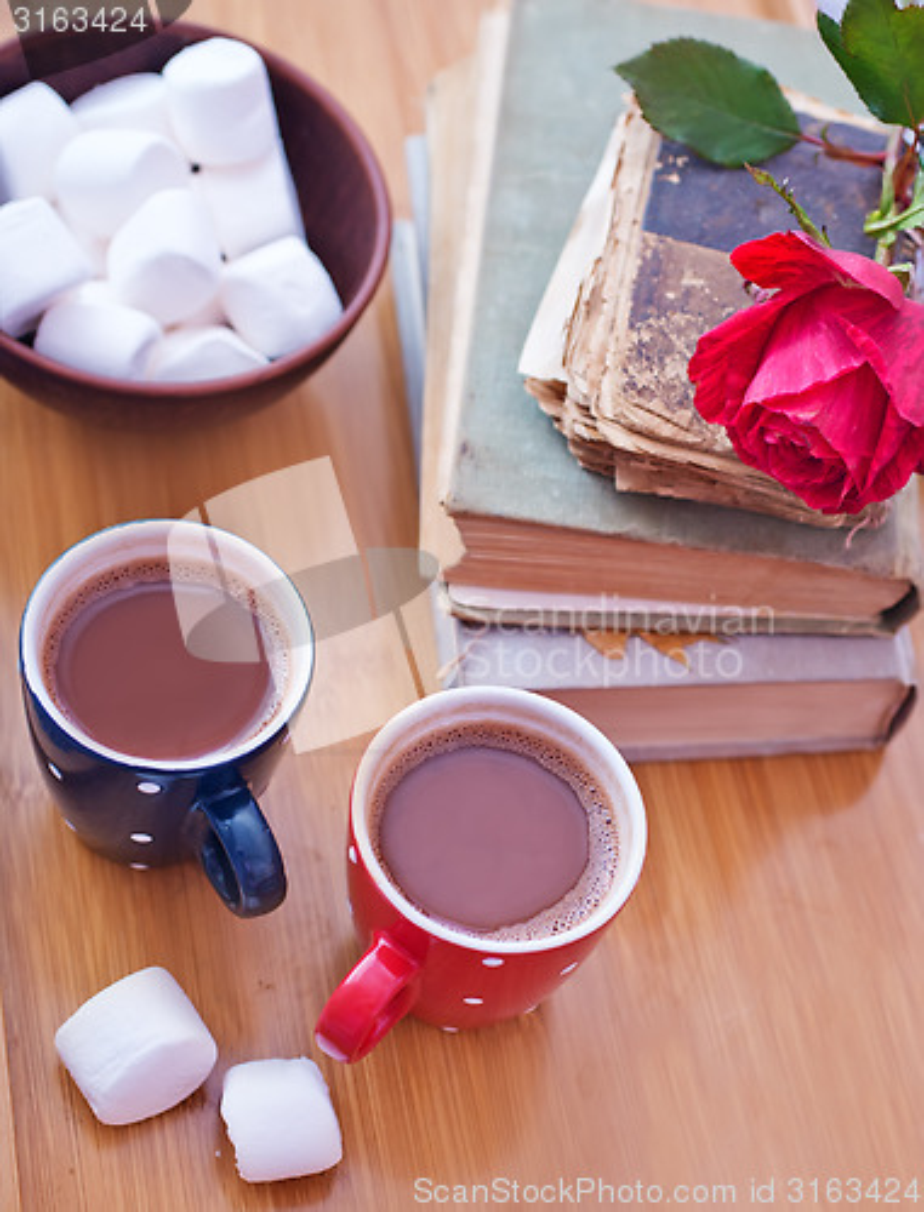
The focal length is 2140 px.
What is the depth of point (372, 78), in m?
0.762
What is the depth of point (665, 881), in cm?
64.0
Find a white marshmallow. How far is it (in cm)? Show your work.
Pixel: (137, 1048)
Opposite edges: (81, 1089), (192, 1004)
Apparent size = √((192 - 81)² + (1089 - 1004)²) = 140 px
Physical size ≈ 3.7 cm
Depth = focal length · physical size / apparent size = 2140 · 3.7 / 140 = 56.6 cm
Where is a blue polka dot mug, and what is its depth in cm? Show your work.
Pixel: (141, 679)
Opposite edges: (137, 524), (229, 907)
Apparent size = √((229 - 137)² + (907 - 524)²) = 394 px
Physical size ≈ 10.6 cm
Depth = focal length · physical size / apparent size = 2140 · 10.6 / 394 = 57.6 cm
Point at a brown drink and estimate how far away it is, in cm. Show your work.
Pixel: (495, 832)
Opposite edges: (377, 789), (612, 876)
Apparent size = √((612 - 377)² + (876 - 789)²) = 251 px
Physical size ≈ 6.8 cm
Depth = focal length · physical size / apparent size = 2140 · 6.8 / 251 = 58.0 cm
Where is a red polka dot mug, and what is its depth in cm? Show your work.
Pixel: (495, 873)
Opposite edges: (360, 1058), (559, 704)
Apparent size = √((559 - 360)² + (1058 - 704)²) = 406 px
Physical size ≈ 10.9 cm
Depth = focal length · physical size / apparent size = 2140 · 10.9 / 406 = 57.5 cm
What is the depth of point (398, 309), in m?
0.726
